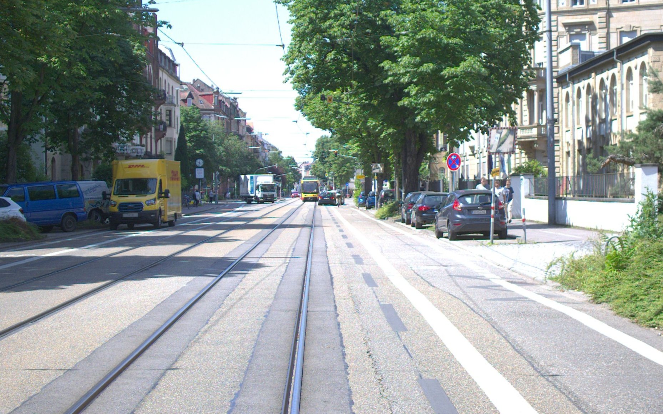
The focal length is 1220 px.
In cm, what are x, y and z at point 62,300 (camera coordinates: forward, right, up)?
(1631, -358, -124)

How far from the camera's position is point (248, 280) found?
19.6 m

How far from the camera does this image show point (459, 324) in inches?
529

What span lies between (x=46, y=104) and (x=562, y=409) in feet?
169

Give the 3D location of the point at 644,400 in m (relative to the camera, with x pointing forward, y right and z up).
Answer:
(9.04, 2.31, -1.42)

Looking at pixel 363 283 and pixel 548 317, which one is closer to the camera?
pixel 548 317

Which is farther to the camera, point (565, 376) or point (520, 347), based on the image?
point (520, 347)

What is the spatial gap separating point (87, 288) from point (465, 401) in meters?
10.7

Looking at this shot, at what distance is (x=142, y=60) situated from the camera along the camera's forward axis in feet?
193

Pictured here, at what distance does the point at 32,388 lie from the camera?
9.19 m

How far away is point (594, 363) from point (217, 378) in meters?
3.36

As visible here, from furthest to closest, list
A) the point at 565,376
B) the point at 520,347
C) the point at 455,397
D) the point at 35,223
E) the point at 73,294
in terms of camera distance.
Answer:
the point at 35,223
the point at 73,294
the point at 520,347
the point at 565,376
the point at 455,397

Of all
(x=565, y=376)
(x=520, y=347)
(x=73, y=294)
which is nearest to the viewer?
(x=565, y=376)

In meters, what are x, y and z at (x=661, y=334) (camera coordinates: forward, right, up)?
(13.24, 3.57, -1.37)

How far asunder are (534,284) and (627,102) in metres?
42.8

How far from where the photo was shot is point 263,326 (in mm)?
13219

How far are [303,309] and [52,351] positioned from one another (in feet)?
14.0

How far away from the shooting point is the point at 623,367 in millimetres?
10610

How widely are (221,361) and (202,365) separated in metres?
0.28

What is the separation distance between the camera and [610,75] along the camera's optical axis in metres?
63.6

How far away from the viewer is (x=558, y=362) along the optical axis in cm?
1079

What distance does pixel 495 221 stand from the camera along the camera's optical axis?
34907mm

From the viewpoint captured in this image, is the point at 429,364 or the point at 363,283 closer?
the point at 429,364
